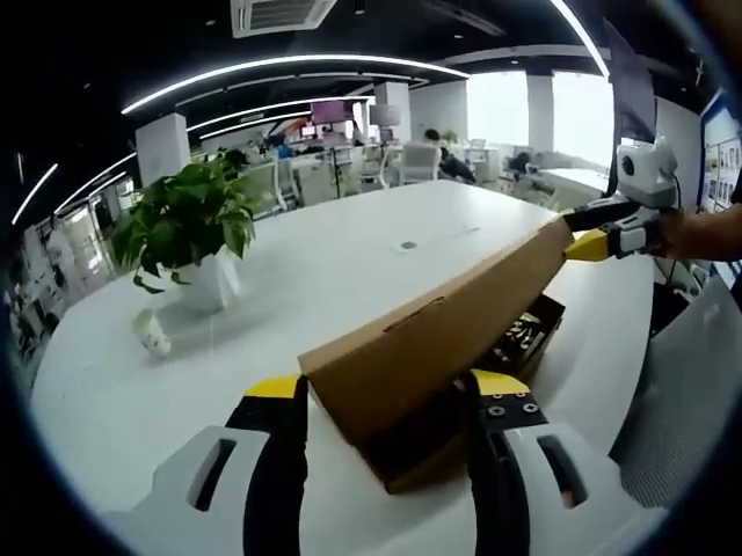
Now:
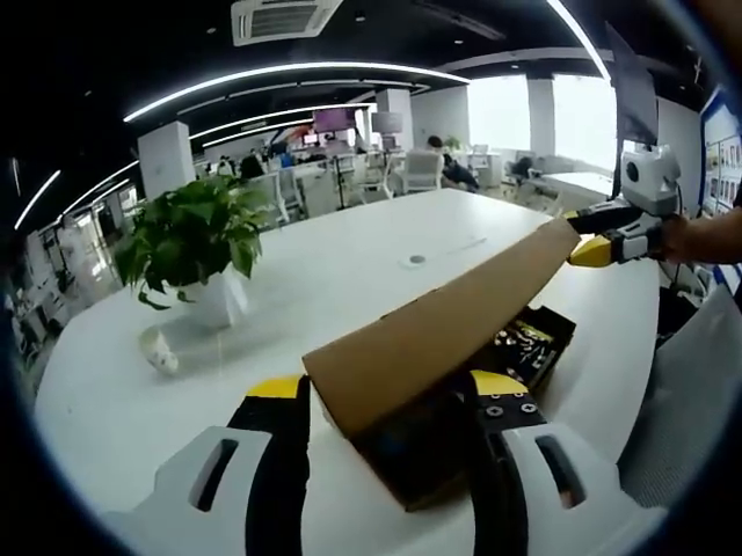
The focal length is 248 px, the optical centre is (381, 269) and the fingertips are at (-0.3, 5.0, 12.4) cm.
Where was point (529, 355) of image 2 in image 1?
[517, 336]
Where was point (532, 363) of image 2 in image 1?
[520, 343]
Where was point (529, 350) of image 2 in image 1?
[516, 331]
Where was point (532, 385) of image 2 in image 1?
[519, 364]
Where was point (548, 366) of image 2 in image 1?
[536, 347]
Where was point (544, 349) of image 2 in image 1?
[531, 330]
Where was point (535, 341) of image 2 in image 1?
[522, 321]
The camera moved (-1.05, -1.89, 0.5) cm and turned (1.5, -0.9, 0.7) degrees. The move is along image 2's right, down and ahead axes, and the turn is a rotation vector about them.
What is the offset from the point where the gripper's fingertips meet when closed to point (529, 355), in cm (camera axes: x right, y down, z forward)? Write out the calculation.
Match in image 1: (517, 336)
Lens distortion: too large to triangulate
Estimated depth ≈ 24.2 cm
Right of the camera ≈ 17.6 cm
Down from the camera ≈ 10.2 cm
From the fingertips = (right, down, depth) − fingertips = (17.6, 10.2, 24.2) − (-0.3, 5.0, 12.4) = (17.9, 5.2, 11.8) cm
Between the fingers? no
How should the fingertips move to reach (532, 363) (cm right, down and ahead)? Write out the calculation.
Match in image 1: (520, 343)
Lens distortion: too large to triangulate
Estimated depth ≈ 23.0 cm
Right of the camera ≈ 17.4 cm
Down from the camera ≈ 10.8 cm
From the fingertips = (right, down, depth) − fingertips = (17.4, 10.8, 23.0) − (-0.3, 5.0, 12.4) = (17.7, 5.8, 10.6) cm
Between the fingers? no
